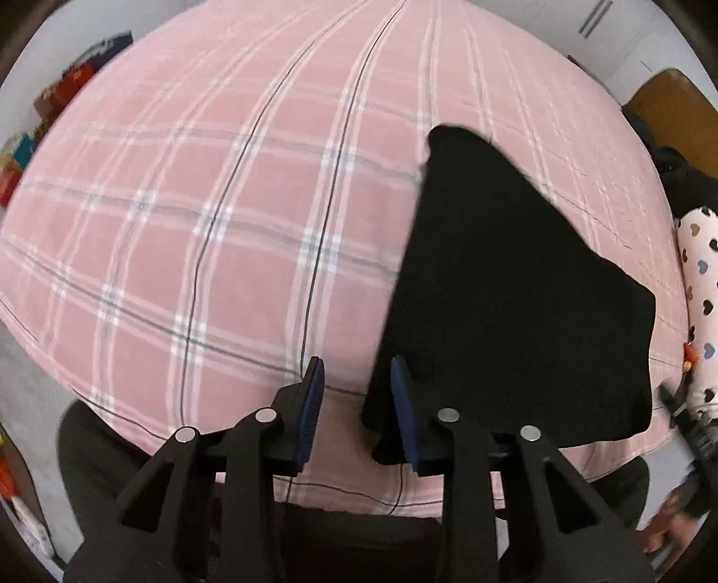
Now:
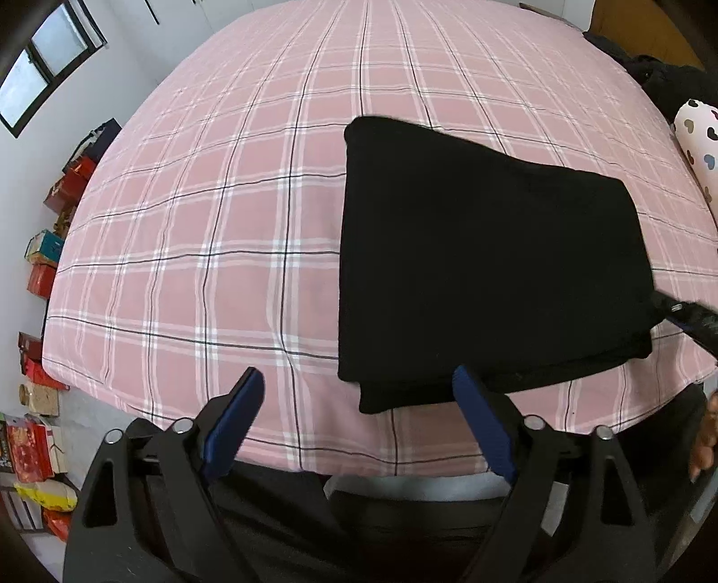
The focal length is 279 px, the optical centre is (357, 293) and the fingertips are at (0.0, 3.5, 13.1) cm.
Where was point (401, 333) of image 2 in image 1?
[438, 380]
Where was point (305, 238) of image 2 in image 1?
[347, 238]
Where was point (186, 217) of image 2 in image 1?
[190, 160]
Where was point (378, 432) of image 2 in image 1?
[386, 477]
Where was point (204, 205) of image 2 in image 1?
[218, 152]
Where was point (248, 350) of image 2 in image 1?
[248, 364]
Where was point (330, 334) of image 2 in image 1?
[358, 366]
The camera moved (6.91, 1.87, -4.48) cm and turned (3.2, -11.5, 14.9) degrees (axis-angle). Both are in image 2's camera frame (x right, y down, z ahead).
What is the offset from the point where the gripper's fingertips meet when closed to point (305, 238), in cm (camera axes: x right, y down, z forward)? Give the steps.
Match in image 1: (347, 238)
Lens distortion: small
With the camera's turn undone = (347, 238) rotated by (-3.2, 11.5, -14.9) degrees = (391, 251)
Shift in x = 391 - 305 = 86 px
Pixels from centre = 391 - 357 = 34 px
Depth = (focal length * move right - pixels from centre * move ahead) / shift = (279 * 6.91 - 34 * (-4.48)) / 86 = (1927.89 - (-152.32)) / 86 = 2080.21 / 86 = 24.2 cm
Right of the camera ≈ -4.6 cm
Down from the camera ≈ -4.9 cm
Offset = (right, down, depth) - fingertips = (-4.6, -4.9, 24.2) - (0.0, 3.5, 13.1) = (-4.6, -8.4, 11.1) cm
If I closed now, would that point be between the fingertips? no
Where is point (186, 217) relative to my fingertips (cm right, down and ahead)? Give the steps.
Match in image 1: (190, 160)
Lens distortion: large, but it has little effect on this depth
With the camera's turn undone = (190, 160) rotated by (-3.2, 11.5, -14.9) degrees = (238, 225)
Shift in x = 238 - 186 = 52 px
Pixels from centre = 238 - 357 = -119 px
Depth = (focal length * move right - pixels from centre * move ahead) / shift = (279 * 6.91 - (-119) * (-4.48)) / 52 = (1927.89 - 533.12) / 52 = 1394.77 / 52 = 26.8 cm
Right of the camera ≈ -19.7 cm
Down from the camera ≈ -8.8 cm
Offset = (right, down, depth) - fingertips = (-19.7, -8.8, 26.8) - (0.0, 3.5, 13.1) = (-19.7, -12.3, 13.7) cm
If I closed now, would that point be between the fingertips? no
